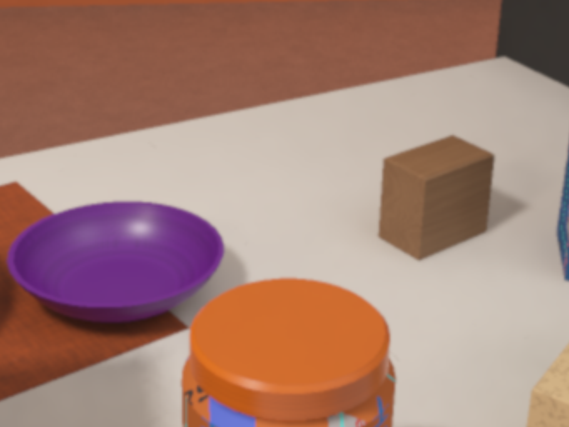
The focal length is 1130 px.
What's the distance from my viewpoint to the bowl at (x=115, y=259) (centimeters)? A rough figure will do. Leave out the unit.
65
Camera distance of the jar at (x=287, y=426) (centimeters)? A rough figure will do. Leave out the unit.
38
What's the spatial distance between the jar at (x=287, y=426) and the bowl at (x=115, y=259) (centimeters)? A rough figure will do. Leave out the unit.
29
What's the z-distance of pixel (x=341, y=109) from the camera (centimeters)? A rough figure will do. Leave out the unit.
87
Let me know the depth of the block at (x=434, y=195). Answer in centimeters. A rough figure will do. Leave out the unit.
65
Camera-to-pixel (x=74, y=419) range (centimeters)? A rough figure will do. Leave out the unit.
54
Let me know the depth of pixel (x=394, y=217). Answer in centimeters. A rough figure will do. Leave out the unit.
67
